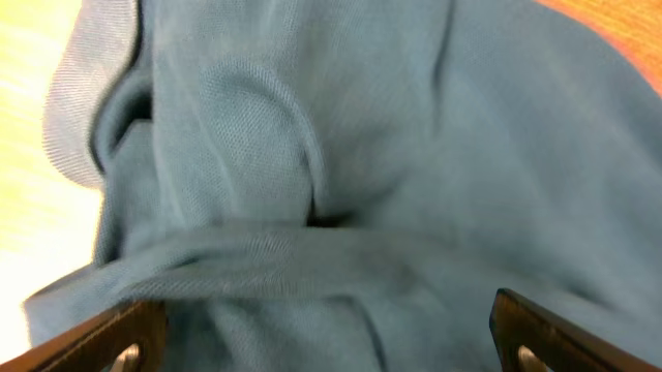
[INFO] point column 409, row 114 camera depth: 0.17m.
[INFO] point column 146, row 182 camera depth: 0.14m.
[INFO] point column 641, row 267 camera depth: 0.17m.
[INFO] point column 475, row 73 camera depth: 0.18m.
[INFO] point column 527, row 247 camera depth: 0.17m.
[INFO] point column 598, row 206 camera depth: 0.18m.
[INFO] d(point column 475, row 73, point column 409, row 114): 0.04m.
